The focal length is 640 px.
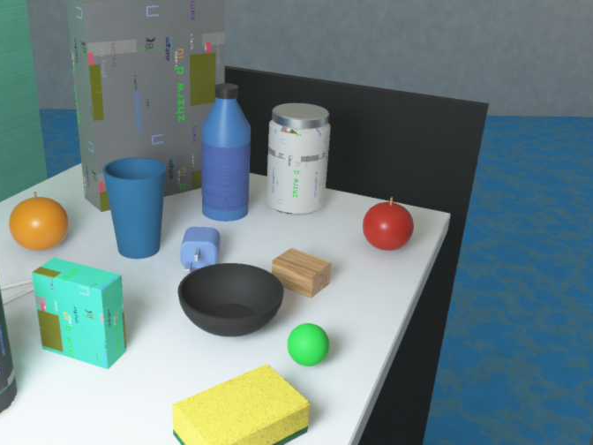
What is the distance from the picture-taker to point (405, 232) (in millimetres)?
793

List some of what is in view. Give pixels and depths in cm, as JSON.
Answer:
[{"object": "bowl", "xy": [230, 298], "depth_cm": 68.7}, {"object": "bottle", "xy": [225, 157], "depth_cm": 83.1}, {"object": "sponge", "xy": [243, 411], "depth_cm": 49.9}, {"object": "cup", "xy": [136, 204], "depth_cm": 72.6}]

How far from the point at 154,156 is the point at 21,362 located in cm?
38.5

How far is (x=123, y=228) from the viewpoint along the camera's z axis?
2.442 feet

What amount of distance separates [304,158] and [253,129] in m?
0.378

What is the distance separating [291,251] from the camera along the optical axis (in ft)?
2.444

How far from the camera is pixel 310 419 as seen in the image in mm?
542

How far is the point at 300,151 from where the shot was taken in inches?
33.62

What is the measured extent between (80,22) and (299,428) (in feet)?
1.805

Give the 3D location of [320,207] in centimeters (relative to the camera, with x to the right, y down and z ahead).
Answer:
(3.4, -2.1, 91.3)

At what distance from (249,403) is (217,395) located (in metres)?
0.027

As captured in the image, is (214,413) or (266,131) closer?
(214,413)

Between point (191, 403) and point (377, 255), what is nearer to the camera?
point (191, 403)

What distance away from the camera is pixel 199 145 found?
93.7 cm

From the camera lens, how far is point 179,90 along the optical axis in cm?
88.1

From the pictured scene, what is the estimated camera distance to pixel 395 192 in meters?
1.159

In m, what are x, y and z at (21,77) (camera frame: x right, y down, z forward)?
(-0.478, -0.252, 1.105)

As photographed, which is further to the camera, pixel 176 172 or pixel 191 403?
pixel 176 172
